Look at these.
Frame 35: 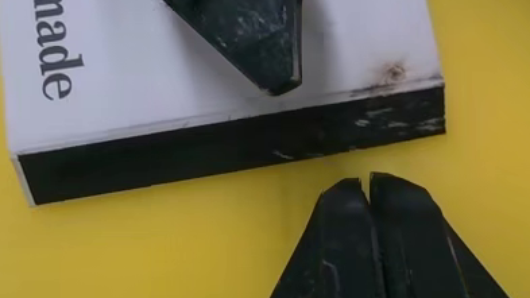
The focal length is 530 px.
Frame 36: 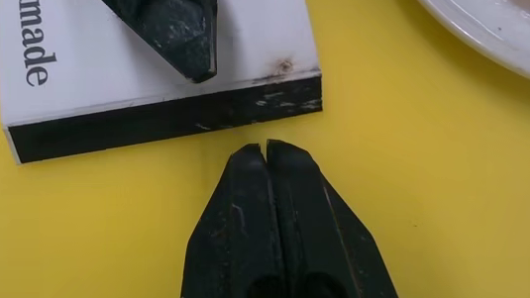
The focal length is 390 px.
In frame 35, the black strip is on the left.
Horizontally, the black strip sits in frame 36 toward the left.
